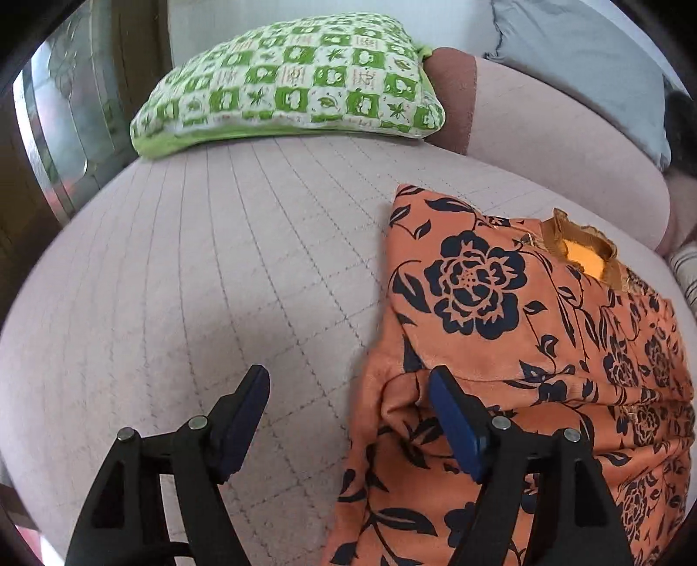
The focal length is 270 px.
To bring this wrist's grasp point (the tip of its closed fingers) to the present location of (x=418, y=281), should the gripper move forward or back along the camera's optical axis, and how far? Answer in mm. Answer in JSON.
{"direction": "forward", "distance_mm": 29}

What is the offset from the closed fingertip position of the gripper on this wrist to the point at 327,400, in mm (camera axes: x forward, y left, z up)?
(3, 10, -19)

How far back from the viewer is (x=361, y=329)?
16.2 cm

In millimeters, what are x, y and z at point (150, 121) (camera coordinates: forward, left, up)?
(252, 295, 266)

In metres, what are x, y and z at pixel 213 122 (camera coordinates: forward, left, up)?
(0.278, 0.184, 0.244)

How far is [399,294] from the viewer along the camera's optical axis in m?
0.156

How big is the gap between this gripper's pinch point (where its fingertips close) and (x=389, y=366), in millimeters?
22

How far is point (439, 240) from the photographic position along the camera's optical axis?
17.2 cm

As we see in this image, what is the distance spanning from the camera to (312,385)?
0.138m

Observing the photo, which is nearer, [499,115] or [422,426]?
[422,426]

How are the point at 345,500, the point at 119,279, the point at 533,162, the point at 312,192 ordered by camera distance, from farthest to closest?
1. the point at 533,162
2. the point at 312,192
3. the point at 119,279
4. the point at 345,500

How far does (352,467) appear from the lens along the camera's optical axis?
10.8 cm

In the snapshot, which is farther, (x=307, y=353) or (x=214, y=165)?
(x=214, y=165)

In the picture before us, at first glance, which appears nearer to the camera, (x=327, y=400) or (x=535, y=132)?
(x=327, y=400)

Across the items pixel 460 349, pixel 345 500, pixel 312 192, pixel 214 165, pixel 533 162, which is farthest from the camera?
pixel 533 162

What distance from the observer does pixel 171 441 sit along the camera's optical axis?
6.1 cm

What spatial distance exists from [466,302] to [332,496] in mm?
127

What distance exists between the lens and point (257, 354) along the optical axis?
0.483ft

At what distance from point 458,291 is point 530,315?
51mm

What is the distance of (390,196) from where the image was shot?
0.260 metres

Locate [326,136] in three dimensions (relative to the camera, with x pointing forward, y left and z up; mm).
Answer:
(341, 31, 236)

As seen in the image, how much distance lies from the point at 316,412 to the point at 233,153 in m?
0.353

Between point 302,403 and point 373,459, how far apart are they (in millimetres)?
47

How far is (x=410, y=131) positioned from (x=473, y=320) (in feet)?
1.013

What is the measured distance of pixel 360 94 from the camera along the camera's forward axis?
0.906 ft

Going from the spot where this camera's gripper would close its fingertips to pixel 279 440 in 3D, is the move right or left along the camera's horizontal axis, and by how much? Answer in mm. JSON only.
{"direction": "left", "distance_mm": 33}

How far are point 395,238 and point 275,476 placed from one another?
0.164m
